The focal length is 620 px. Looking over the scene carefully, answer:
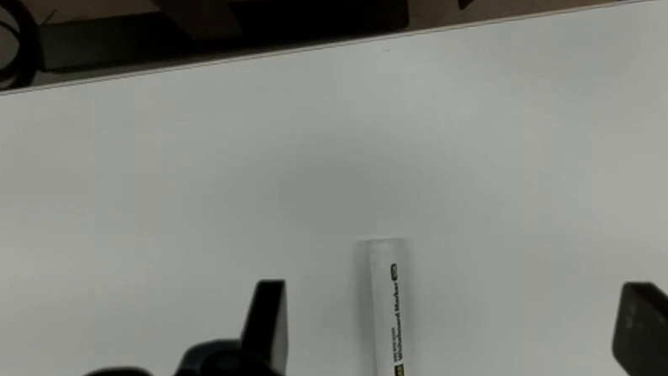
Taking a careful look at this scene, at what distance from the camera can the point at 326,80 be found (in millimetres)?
333

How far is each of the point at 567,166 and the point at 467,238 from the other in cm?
6.8

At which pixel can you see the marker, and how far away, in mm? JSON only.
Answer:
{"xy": [388, 328], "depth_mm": 335}

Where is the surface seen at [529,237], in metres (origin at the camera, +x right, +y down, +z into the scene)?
(0.110, 0.028, 0.344)

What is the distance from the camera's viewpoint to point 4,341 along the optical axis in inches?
13.22

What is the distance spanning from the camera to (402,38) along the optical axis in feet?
1.09

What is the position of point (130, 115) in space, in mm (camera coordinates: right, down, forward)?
(-107, -38, 330)

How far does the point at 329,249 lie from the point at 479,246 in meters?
0.08

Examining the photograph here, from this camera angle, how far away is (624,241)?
34.7 cm

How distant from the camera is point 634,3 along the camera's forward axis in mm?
337

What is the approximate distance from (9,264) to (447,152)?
0.805 ft

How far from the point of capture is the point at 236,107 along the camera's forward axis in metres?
0.33

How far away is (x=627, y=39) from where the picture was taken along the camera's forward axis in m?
0.34

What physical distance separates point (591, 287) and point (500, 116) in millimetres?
112

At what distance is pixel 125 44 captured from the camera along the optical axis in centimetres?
94.0
